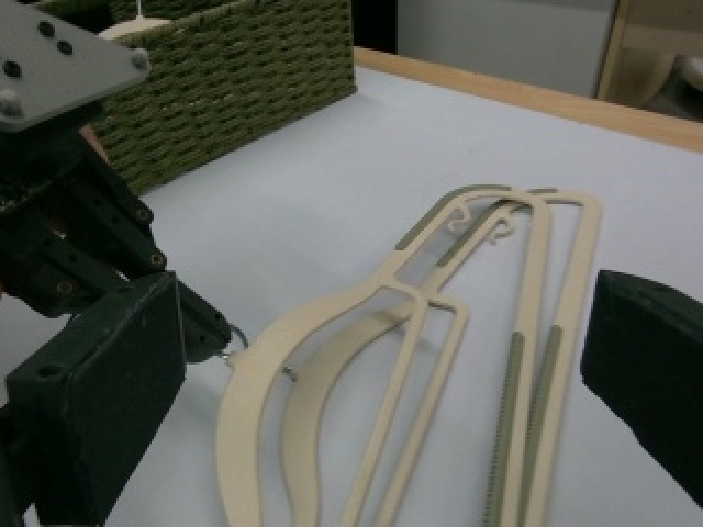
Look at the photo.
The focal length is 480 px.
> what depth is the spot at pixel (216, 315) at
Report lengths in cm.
about 21.2cm
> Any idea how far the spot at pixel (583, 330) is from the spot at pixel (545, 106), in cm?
about 31.9cm
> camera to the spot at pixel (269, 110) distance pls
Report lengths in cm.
about 45.5cm
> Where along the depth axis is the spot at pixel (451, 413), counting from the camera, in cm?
about 22.7cm
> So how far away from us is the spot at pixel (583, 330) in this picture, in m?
about 0.257m
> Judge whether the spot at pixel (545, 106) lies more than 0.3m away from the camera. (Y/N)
Y
